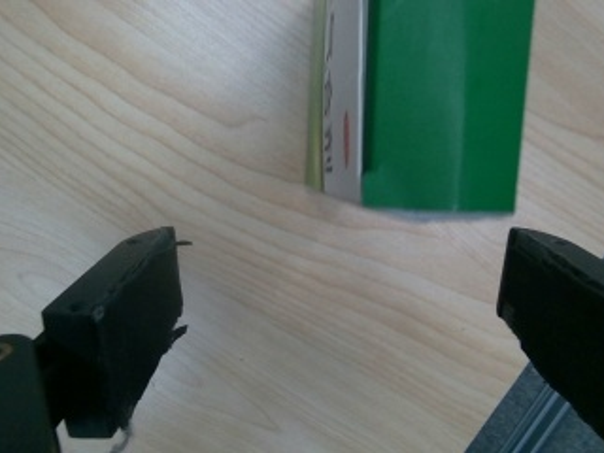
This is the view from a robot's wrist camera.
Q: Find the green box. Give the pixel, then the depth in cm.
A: (421, 99), 6.3cm
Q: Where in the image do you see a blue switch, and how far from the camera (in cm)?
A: blue switch not visible
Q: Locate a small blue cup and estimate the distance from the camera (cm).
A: small blue cup not found
